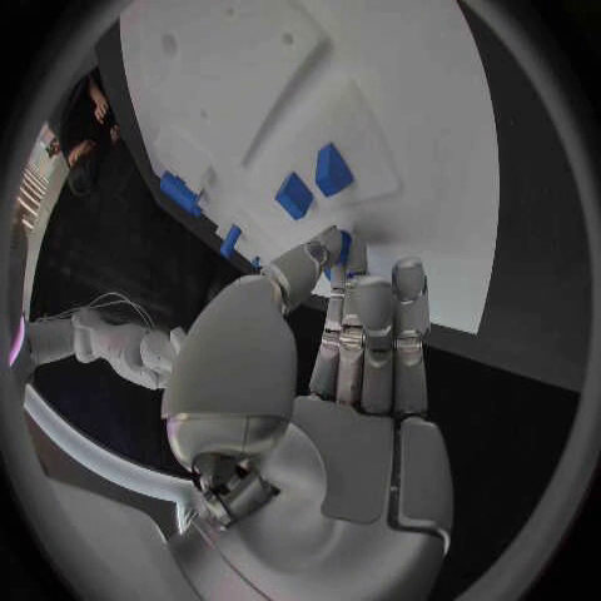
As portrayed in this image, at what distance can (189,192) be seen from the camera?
0.194 metres

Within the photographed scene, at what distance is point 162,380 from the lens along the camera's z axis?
0.264 m

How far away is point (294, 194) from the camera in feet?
0.342

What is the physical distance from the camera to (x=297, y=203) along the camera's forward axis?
10.6 centimetres

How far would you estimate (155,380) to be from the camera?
256mm

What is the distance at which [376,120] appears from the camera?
0.192 ft

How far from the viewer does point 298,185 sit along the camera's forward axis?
10.5 centimetres

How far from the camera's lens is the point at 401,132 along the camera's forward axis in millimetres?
57

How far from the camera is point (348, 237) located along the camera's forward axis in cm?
13.0
